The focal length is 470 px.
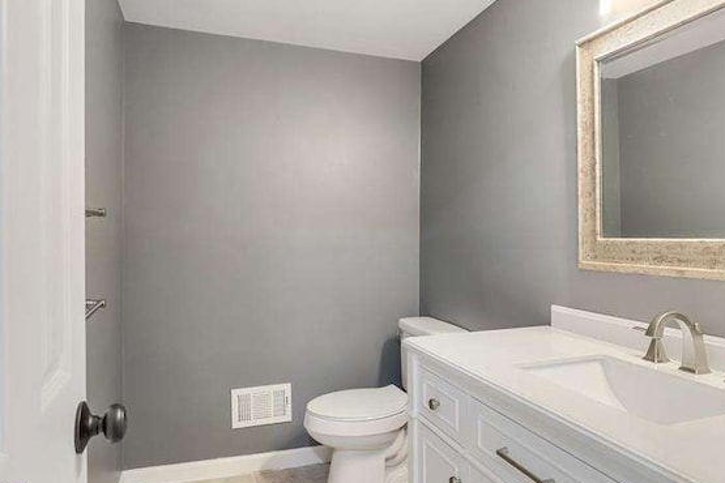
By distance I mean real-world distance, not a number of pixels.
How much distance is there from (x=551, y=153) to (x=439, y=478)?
47.5 inches

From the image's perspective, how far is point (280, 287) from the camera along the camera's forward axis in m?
2.53

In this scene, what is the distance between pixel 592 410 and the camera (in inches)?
37.3

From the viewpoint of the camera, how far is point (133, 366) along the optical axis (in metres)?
2.30

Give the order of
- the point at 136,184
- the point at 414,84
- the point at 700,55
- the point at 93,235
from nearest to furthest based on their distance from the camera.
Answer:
the point at 700,55
the point at 93,235
the point at 136,184
the point at 414,84

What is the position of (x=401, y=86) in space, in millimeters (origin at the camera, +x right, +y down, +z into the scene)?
(234, -921, 2767)

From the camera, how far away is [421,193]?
2781mm

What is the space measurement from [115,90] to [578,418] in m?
2.16

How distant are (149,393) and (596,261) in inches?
82.6

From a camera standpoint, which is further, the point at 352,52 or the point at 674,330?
the point at 352,52

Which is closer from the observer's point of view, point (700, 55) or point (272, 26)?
point (700, 55)

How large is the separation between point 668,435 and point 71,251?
103 centimetres

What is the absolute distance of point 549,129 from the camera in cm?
178

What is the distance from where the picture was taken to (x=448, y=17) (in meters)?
2.24

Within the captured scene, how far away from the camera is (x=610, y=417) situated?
91 cm

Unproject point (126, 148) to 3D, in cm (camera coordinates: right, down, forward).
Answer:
(-115, -45, 227)

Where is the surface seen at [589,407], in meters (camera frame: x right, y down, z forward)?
(0.47, 0.34, 0.96)

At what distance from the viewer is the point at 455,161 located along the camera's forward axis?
7.92 feet

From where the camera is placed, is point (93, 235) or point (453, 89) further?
point (453, 89)

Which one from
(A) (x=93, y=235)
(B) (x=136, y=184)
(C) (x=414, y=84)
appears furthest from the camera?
(C) (x=414, y=84)

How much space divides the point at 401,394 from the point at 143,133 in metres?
1.82

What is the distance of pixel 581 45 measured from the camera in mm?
1606

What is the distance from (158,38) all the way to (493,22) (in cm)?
163
